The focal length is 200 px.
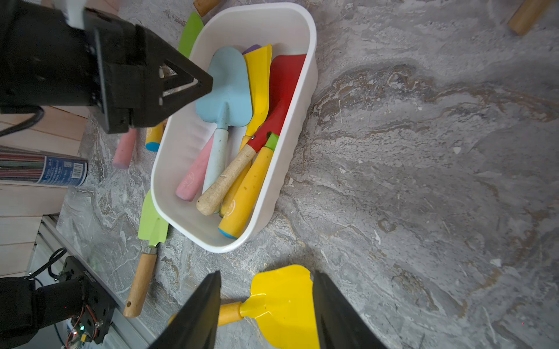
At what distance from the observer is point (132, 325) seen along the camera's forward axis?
32.2cm

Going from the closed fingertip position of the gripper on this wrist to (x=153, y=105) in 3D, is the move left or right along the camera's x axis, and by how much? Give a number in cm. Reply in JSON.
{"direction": "left", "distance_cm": 8.5}

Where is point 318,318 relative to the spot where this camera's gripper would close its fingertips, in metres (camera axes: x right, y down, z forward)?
(0.022, 0.011, -0.007)

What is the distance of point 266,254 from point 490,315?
0.637ft

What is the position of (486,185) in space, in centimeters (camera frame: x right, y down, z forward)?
(18.0, 1.1, 16.1)

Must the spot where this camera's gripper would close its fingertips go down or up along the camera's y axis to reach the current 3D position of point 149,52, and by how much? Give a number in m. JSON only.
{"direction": "up", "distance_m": 0.126}

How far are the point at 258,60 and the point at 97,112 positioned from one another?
0.169 metres

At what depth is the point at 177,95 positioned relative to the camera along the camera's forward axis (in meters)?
0.160

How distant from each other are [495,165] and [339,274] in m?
0.159

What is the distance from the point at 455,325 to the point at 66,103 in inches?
12.85

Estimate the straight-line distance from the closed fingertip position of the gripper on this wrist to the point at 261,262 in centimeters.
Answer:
15.4

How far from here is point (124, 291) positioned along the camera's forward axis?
343 millimetres

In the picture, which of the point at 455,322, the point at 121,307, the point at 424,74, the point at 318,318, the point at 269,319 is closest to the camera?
the point at 318,318

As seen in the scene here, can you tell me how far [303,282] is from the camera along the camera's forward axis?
19.7 cm

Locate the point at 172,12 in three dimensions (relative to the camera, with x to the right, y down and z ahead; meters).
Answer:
(-0.194, -0.306, 0.399)

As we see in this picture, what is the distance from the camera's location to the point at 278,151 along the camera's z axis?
17.5 centimetres

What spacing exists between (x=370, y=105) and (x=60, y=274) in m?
0.649

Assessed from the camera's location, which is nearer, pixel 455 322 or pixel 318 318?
pixel 318 318

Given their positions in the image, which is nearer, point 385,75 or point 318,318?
point 318,318

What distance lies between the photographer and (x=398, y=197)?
0.186m

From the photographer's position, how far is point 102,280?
0.375 metres

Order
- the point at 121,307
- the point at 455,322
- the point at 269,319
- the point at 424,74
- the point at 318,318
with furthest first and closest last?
the point at 121,307 → the point at 269,319 → the point at 424,74 → the point at 455,322 → the point at 318,318

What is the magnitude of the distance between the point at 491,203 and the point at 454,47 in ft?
0.445

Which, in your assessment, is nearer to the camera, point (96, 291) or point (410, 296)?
point (410, 296)

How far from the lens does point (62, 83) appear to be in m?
0.118

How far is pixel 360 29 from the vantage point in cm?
22.5

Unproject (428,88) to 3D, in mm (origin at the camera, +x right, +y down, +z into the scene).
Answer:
(154, -75, 188)
